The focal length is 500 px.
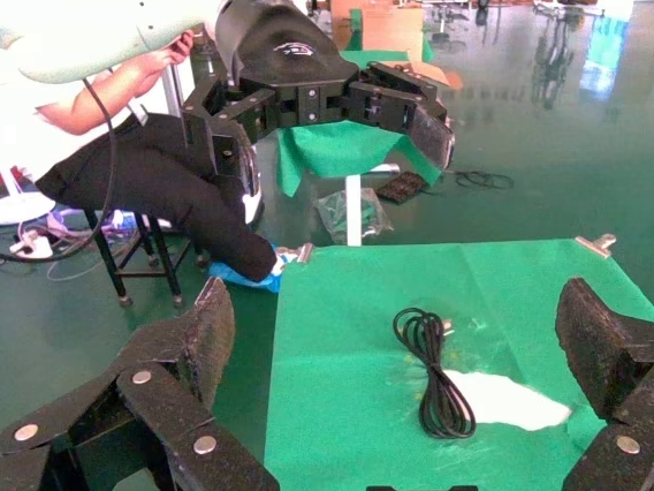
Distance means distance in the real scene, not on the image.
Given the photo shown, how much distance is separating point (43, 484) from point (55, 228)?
1609 millimetres

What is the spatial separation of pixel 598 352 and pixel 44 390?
110.6 centimetres

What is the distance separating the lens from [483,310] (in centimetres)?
78.1

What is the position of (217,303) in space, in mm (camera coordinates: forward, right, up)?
(135, -29, -16)

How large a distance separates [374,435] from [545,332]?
316 millimetres

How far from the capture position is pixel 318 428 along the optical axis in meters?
0.61

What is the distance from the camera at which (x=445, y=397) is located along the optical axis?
2.097 feet

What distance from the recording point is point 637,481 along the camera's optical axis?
6.8 centimetres

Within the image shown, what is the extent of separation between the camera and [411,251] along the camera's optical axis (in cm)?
93.8

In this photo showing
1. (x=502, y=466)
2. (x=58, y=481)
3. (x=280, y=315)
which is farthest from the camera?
(x=280, y=315)

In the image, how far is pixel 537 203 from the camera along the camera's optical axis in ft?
4.69

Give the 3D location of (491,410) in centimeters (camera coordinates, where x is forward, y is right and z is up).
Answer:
(61.5, 20.7, -20.9)

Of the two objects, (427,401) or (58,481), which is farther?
(427,401)

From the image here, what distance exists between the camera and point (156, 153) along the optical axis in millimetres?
1039

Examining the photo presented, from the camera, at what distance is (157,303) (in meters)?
1.20

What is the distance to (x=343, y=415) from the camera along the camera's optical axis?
0.63m

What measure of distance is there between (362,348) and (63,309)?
2.730 ft

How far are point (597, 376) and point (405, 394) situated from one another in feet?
1.84

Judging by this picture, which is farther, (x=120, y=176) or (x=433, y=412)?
(x=120, y=176)

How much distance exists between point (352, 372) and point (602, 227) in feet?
3.16

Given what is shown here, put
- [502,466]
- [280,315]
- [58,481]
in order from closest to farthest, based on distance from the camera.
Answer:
[58,481] < [502,466] < [280,315]

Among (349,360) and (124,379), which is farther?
(349,360)

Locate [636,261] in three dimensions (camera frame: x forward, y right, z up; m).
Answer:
(1.172, 0.754, -0.038)
